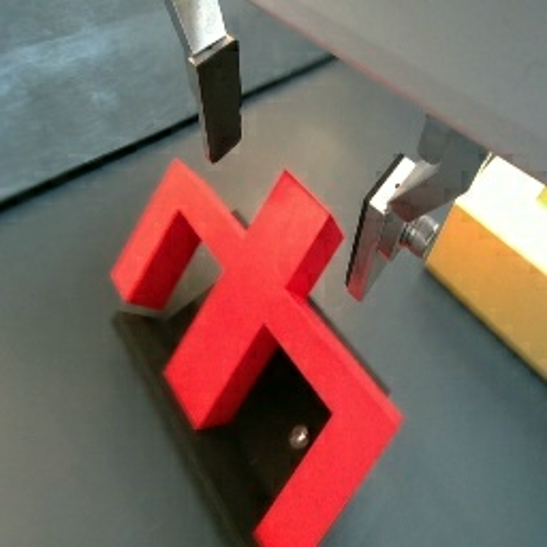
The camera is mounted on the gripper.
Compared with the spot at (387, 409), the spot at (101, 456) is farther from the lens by 4.9 centimeters.
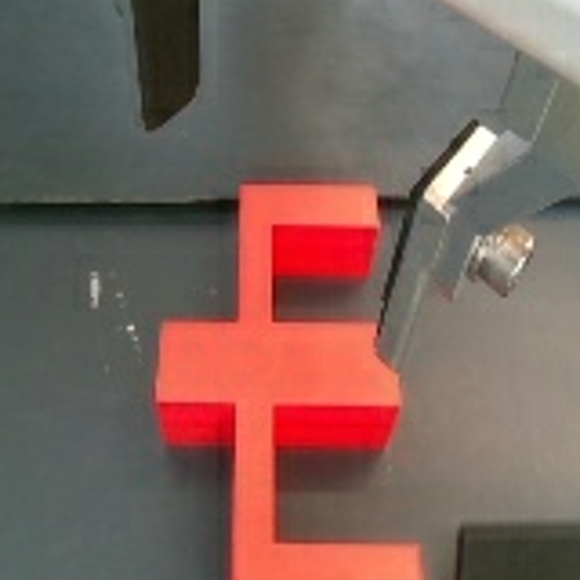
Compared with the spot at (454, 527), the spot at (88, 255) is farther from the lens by 5.2 centimeters.
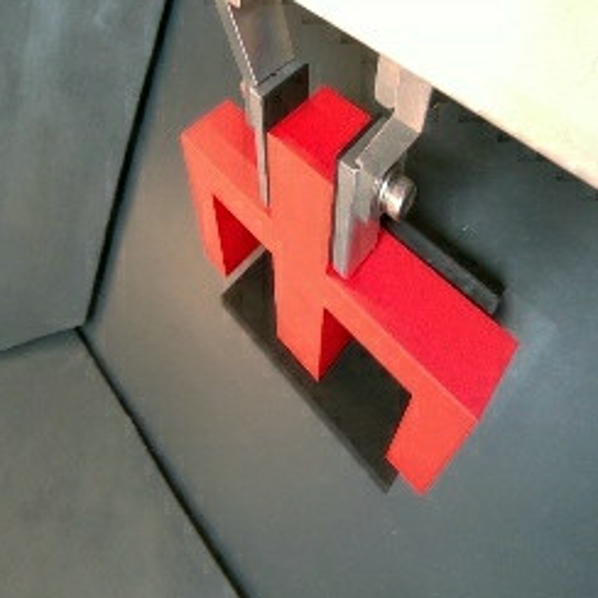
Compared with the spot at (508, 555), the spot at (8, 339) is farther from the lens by 15.5 centimeters.
